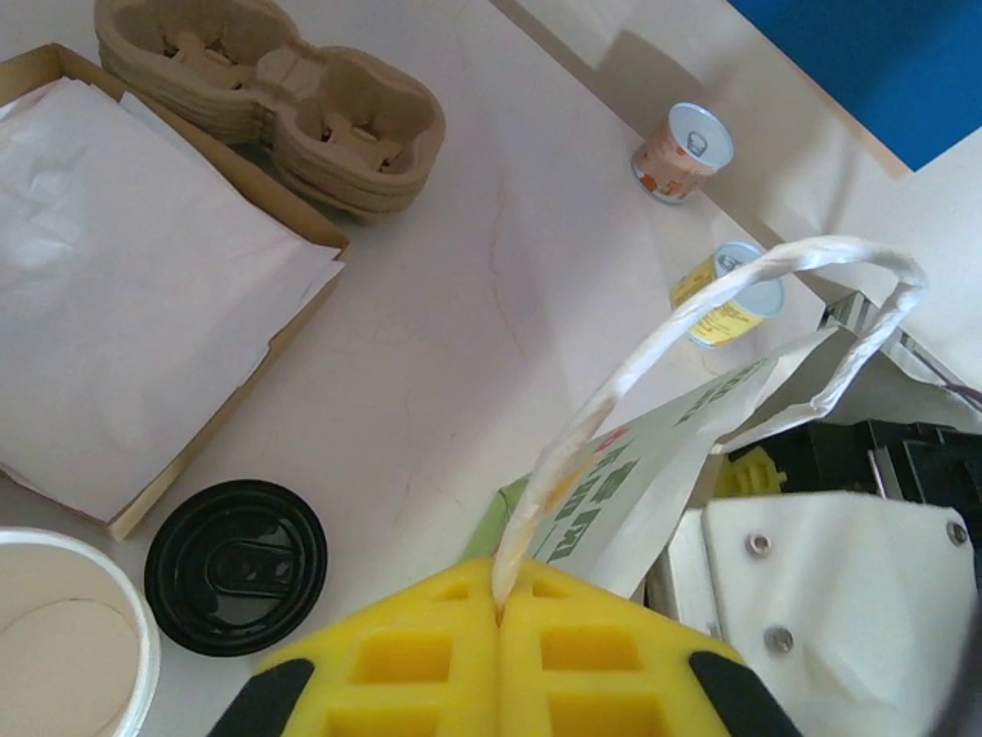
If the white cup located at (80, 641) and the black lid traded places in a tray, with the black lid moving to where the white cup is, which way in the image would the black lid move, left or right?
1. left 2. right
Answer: 1
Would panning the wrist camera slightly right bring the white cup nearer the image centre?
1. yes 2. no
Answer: 2
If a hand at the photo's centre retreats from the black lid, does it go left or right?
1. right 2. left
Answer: 1
